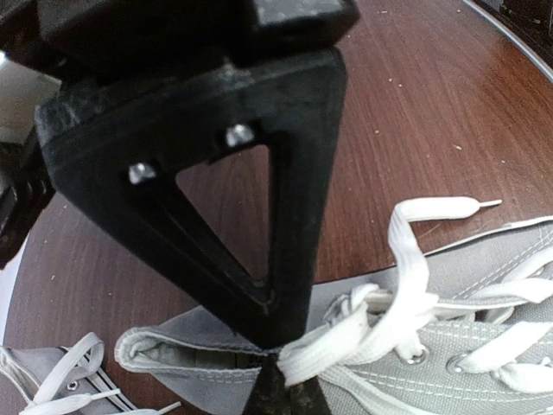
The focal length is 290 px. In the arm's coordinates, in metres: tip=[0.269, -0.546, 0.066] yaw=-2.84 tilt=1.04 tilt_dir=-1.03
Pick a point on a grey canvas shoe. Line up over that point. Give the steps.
Grey canvas shoe: at (444, 333)
Spot straight below the gripper: (324, 370)
Offset right in the image ≈ 0.054 m
Offset up in the image ≈ 0.004 m
Image right, in the arm's axes = (cos(yaw), sin(yaw)) = (cos(-2.84), sin(-2.84)) = (-0.955, -0.297)
Image up, in the arm's axes = (-sin(yaw), cos(yaw)) = (0.297, -0.955)
Move = offset right × image right + offset up × image up = 0.054 × (-0.955, -0.297) + 0.004 × (0.297, -0.955) = (-0.050, -0.020) m
New position = tip + move = (0.269, -0.546) + (-0.050, -0.020) = (0.219, -0.566) m
Distance to move = √((-0.050)² + (-0.020)²) = 0.054 m
Lined up to begin with (within 0.02 m)? 0.054 ≥ 0.02, so no
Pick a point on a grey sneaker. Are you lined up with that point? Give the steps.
Grey sneaker: at (60, 380)
Spot straight below the gripper: (324, 370)
Offset right in the image ≈ -0.138 m
Offset up in the image ≈ -0.025 m
Image right, in the arm's axes = (cos(yaw), sin(yaw)) = (cos(-2.84), sin(-2.84)) = (-0.955, -0.297)
Image up, in the arm's axes = (-sin(yaw), cos(yaw)) = (0.297, -0.955)
Move = offset right × image right + offset up × image up = -0.138 × (-0.955, -0.297) + (-0.025) × (0.297, -0.955) = (0.124, 0.065) m
New position = tip + move = (0.269, -0.546) + (0.124, 0.065) = (0.393, -0.481) m
Distance to move = √(0.124² + 0.065²) = 0.140 m
Lined up (within 0.02 m)? 0.140 ≥ 0.02, so no
